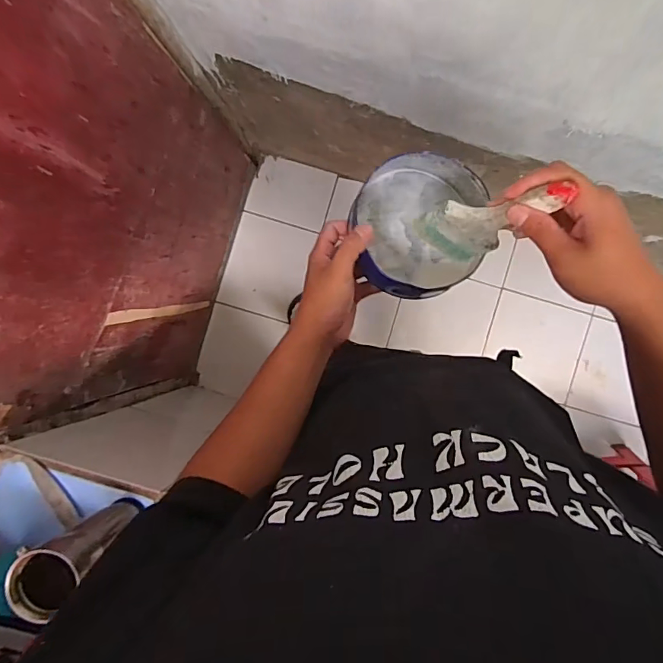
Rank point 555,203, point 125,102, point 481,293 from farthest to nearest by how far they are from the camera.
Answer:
1. point 481,293
2. point 125,102
3. point 555,203

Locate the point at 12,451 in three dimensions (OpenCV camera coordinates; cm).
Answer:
(-46.1, 17.4, 73.5)

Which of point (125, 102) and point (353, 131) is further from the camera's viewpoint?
point (353, 131)

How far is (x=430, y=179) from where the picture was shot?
0.527 metres

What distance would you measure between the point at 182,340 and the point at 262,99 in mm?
623

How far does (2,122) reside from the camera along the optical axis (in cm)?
57.2

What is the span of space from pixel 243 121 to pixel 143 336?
597 millimetres

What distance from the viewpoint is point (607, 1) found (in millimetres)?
477

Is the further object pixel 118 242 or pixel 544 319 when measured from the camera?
pixel 544 319

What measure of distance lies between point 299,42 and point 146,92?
272 millimetres

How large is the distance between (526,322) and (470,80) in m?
0.908

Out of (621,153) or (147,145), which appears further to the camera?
(147,145)

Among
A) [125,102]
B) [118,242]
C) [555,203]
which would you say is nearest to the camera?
[555,203]

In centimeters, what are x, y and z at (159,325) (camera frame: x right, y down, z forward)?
(-37.9, -1.5, 109.9)

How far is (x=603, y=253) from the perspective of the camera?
33.9cm

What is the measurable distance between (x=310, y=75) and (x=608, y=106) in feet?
1.665

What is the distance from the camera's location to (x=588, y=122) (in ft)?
2.270

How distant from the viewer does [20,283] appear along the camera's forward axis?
0.673m

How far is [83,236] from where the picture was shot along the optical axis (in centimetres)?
76.8

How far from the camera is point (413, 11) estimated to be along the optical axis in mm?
593

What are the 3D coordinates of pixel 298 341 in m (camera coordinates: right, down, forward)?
(-0.029, 0.009, 0.465)

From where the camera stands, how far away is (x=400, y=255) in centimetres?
52.0

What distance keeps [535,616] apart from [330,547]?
0.157m
